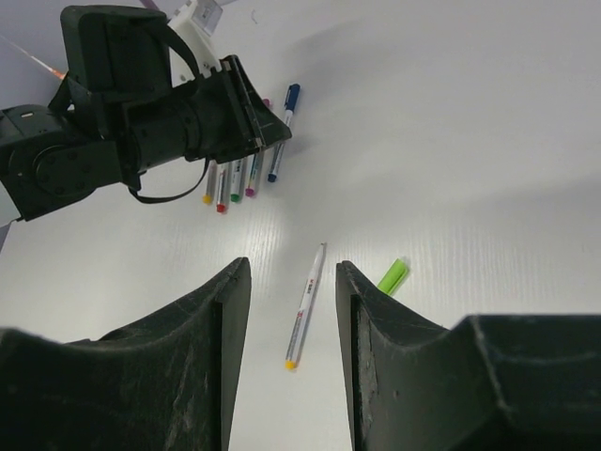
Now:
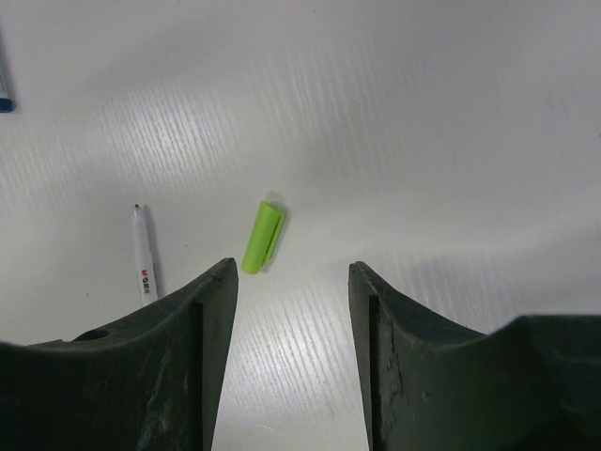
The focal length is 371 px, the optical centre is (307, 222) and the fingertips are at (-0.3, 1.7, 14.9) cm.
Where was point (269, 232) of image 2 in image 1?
[396, 277]
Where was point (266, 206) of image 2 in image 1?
[399, 261]
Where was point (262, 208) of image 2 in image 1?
[396, 262]
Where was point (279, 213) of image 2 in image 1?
[405, 268]
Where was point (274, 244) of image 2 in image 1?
[394, 289]
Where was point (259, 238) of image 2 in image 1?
[386, 282]
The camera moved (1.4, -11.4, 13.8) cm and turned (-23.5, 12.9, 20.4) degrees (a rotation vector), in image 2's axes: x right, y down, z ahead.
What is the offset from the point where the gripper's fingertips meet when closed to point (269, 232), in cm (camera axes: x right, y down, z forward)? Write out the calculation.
In image 1: (396, 277)
Lens distortion: small
Corrected for the turn = (396, 277) rotated by (23.5, -12.9, -20.4) degrees = (299, 105)
Shift in y = 105 - 232 = -127 px
Pixels from centre = 105 - 222 = -117 px
Depth = (focal length * move down - pixels from centre * move ahead) / shift = (371 * (-11.4) - (-117) * 13.8) / (-127) = (-4229.4 - (-1614.6)) / (-127) = -2614.8 / (-127) = 20.6 cm
Right of the camera = (x - centre x) * depth / focal length = (269 - 307) * 20.6 / 371 = -2.1 cm
Down from the camera = (y - centre y) * depth / focal length = (232 - 222) * 20.6 / 371 = 0.6 cm
Offset = (right, down, depth) - fingertips = (-2.1, 0.6, 20.6) - (-0.3, 1.7, 14.9) = (-1.8, -1.1, 5.7) cm
Would closing now pinch that exact spot? no
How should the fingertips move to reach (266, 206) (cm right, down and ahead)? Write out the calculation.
In image 1: (399, 261)
Lens distortion: small
Corrected for the turn = (399, 261) rotated by (23.5, -12.9, -20.4) degrees = (297, 88)
Shift in y = 88 - 206 = -118 px
Pixels from centre = 88 - 222 = -134 px
Depth = (focal length * move down - pixels from centre * move ahead) / shift = (371 * (-11.4) - (-134) * 13.8) / (-118) = (-4229.4 - (-1849.2)) / (-118) = -2380.2 / (-118) = 20.2 cm
Right of the camera = (x - centre x) * depth / focal length = (266 - 307) * 20.2 / 371 = -2.2 cm
Down from the camera = (y - centre y) * depth / focal length = (206 - 222) * 20.2 / 371 = -0.9 cm
Offset = (right, down, depth) - fingertips = (-2.2, -0.9, 20.2) - (-0.3, 1.7, 14.9) = (-1.9, -2.6, 5.3) cm
Would closing now pinch that exact spot? no
